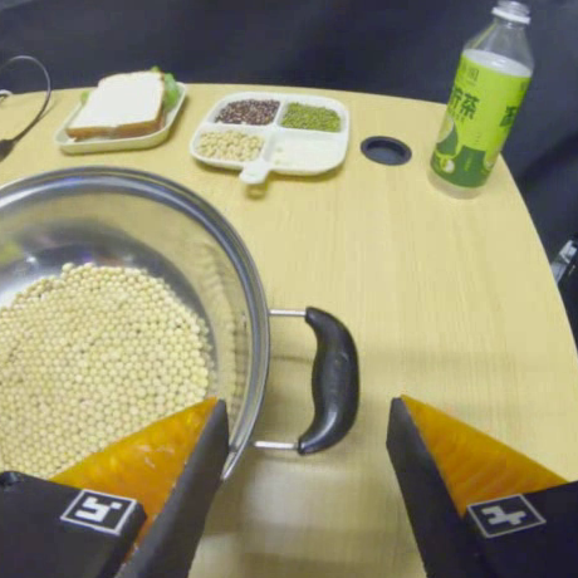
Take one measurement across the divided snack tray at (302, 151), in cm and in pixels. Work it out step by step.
Actual size ≈ 16.4 cm
Opposite edges: (191, 138), (348, 138)
Size in the image = 348 - 191 = 157 px
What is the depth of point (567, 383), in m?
0.228
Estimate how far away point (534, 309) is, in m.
0.274
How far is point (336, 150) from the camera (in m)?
0.392
